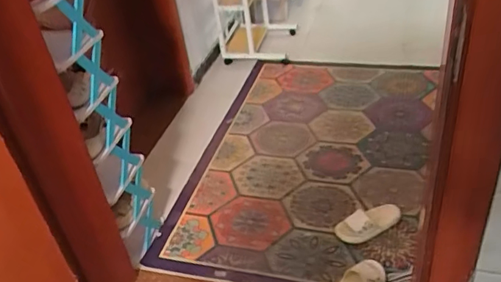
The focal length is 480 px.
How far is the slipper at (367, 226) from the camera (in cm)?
171.8
